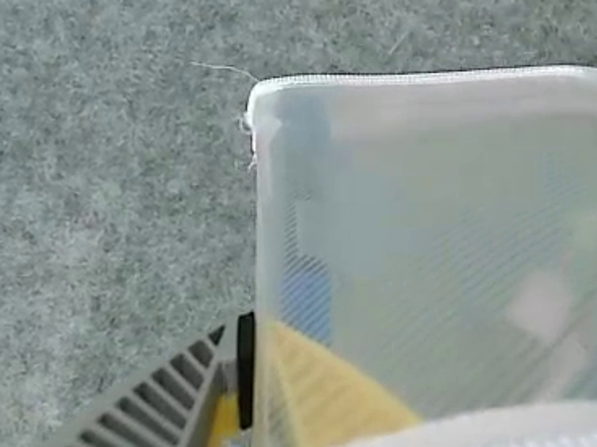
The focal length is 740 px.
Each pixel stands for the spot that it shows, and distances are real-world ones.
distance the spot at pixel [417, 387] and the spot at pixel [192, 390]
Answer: 135 mm
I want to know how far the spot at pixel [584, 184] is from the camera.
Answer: 202 mm
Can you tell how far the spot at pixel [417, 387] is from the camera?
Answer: 210 mm
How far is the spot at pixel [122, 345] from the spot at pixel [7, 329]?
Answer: 40 mm
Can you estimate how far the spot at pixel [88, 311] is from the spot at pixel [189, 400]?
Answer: 187 mm
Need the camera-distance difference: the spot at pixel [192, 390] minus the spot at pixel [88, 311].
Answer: -174 mm
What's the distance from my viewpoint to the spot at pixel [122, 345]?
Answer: 261 mm
